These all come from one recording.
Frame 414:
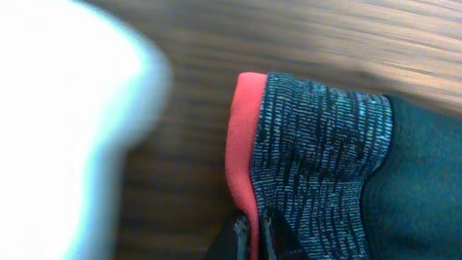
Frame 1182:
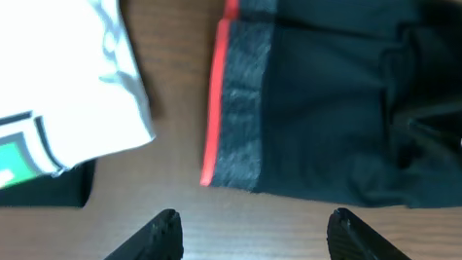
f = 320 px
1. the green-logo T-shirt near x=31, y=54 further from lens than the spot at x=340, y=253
yes
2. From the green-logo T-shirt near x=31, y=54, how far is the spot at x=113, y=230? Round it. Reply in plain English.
distance from the green-logo T-shirt near x=31, y=54 to the spot at x=113, y=230 is roughly 16 centimetres
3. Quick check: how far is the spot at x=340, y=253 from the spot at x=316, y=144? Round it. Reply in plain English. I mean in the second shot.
Straight-line distance, the spot at x=340, y=253 to the spot at x=316, y=144: 20 centimetres.
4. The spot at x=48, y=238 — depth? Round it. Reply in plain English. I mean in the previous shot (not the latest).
The estimated depth of the spot at x=48, y=238 from the camera is 10 centimetres.
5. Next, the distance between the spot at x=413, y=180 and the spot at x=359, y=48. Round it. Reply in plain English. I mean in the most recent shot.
The direct distance between the spot at x=413, y=180 and the spot at x=359, y=48 works out to 14 centimetres.
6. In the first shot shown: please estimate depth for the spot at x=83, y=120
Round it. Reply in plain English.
The distance between the lens and the spot at x=83, y=120 is 10 centimetres.
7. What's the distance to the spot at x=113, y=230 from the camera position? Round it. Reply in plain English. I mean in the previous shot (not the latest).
The estimated depth of the spot at x=113, y=230 from the camera is 10 centimetres.
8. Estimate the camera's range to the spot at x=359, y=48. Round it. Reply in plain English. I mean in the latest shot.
The camera sees the spot at x=359, y=48 at a depth of 30 centimetres.
